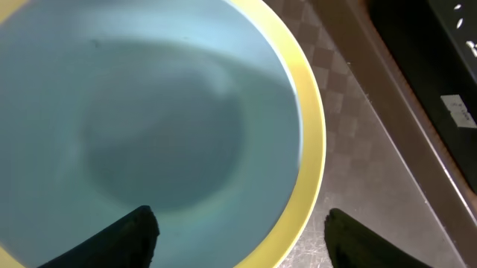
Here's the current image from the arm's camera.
Prompt: How far ahead, along the approach direction, is the light blue bowl seen at <149, 112> from the gripper fingers? Reply in plain English.
Response: 5.8 cm forward.

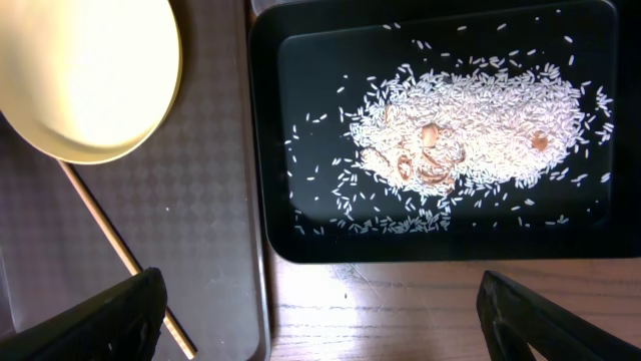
Prompt: How far ahead, along the approach direction, is the black tray seen at <290, 69> from the gripper fingers? Reply in plain English.
Response: 20.7 cm forward.

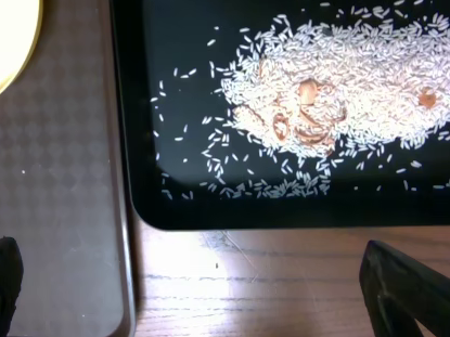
Prompt: How far ahead, along the approach direction, is the black tray seen at <136, 77> from the gripper fingers? Reply in plain English.
Response: 18.6 cm forward.

